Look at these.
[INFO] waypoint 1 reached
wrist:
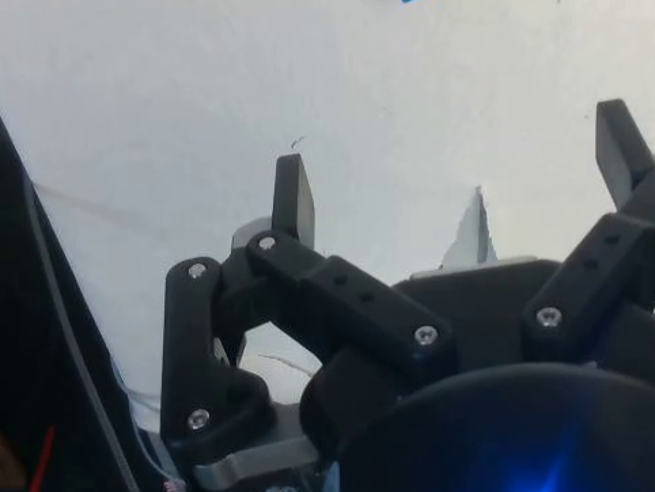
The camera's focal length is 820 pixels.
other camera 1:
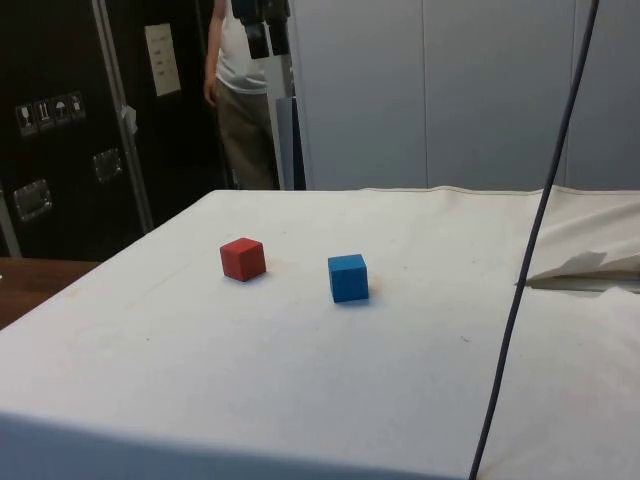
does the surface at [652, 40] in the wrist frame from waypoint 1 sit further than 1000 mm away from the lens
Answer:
No.
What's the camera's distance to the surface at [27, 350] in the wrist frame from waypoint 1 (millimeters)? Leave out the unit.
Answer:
1273
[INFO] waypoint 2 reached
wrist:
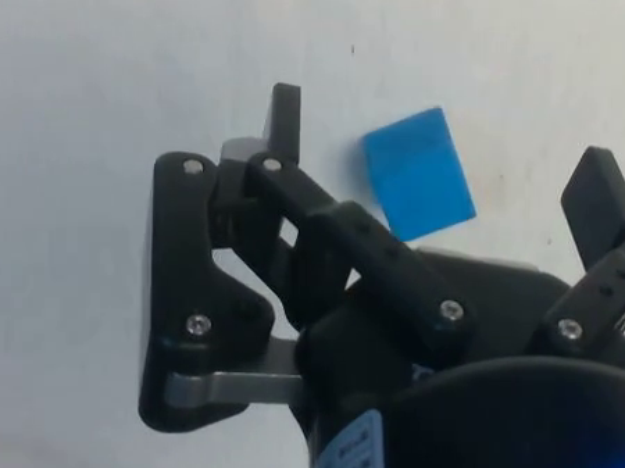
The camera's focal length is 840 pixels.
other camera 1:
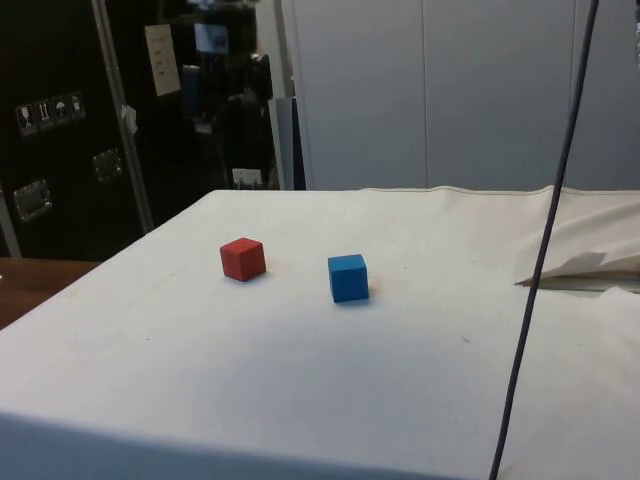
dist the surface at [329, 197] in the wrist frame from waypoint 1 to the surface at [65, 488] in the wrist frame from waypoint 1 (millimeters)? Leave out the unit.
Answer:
662
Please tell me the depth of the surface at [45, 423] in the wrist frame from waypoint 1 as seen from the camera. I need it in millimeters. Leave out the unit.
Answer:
1190
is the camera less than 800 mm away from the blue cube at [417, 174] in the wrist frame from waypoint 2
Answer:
Yes.
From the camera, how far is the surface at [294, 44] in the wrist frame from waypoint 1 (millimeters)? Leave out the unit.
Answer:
603
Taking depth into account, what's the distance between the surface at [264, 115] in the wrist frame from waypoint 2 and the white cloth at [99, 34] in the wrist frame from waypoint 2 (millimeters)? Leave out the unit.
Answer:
101
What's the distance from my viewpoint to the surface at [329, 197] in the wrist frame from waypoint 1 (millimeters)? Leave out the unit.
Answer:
704
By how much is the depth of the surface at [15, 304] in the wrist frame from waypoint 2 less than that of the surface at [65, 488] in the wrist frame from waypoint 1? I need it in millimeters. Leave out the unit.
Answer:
548
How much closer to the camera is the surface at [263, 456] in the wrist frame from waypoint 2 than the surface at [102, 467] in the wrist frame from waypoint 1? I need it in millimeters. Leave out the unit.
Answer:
482
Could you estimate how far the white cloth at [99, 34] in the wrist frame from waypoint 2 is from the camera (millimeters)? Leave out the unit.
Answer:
473
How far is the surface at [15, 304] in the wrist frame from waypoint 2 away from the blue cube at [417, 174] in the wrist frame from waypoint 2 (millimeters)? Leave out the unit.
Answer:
293
